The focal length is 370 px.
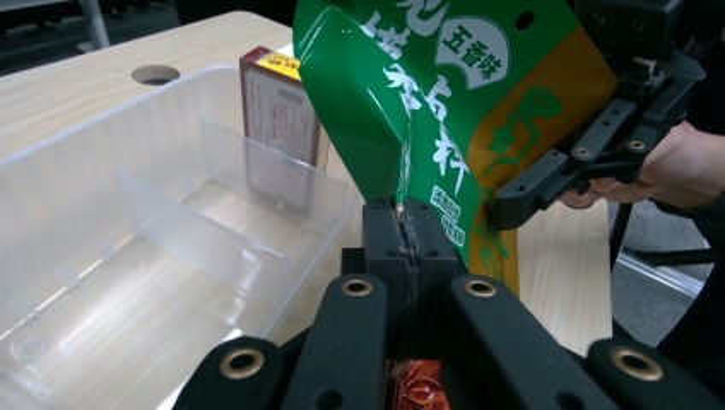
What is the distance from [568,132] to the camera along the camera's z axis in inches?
6.90

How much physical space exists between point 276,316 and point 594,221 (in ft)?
1.150

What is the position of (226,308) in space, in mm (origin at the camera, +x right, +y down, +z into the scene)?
(-89, 67, 241)

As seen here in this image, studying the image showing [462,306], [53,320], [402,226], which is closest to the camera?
[462,306]

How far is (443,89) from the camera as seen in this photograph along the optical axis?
0.522 ft

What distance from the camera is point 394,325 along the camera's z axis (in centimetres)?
8.0

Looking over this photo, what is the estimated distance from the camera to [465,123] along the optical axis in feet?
0.555

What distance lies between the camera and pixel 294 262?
0.912 ft

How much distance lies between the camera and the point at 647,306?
3.878ft

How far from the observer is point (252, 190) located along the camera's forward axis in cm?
30.5

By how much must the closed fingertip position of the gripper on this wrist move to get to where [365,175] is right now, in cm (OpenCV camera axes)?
(-0.9, -1.9, 2.6)

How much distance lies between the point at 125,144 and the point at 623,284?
1.455 meters

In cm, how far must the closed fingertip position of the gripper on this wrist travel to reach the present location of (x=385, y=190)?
2.8

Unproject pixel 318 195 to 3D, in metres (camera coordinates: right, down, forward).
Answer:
(-0.033, -0.007, 0.276)

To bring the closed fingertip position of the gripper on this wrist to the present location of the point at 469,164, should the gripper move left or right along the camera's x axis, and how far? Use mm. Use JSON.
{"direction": "right", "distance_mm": 41}

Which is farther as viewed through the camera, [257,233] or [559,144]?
[257,233]

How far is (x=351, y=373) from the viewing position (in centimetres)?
5.1

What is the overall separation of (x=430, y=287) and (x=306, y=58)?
0.086 m

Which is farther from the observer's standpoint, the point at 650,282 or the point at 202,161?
the point at 650,282

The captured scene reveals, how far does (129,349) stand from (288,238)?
12.4 centimetres

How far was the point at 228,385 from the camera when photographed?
5.1 cm

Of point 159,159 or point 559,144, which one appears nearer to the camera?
point 559,144

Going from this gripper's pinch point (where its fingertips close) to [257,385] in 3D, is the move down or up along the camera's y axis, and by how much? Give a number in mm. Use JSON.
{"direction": "down", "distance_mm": 18}

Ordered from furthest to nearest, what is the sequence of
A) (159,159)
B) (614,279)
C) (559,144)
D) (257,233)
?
(614,279) → (257,233) → (159,159) → (559,144)

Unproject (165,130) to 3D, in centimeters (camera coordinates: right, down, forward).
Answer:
(-13.8, -5.2, 25.8)

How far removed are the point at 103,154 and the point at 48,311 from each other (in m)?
0.098

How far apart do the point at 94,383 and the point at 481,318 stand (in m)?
0.225
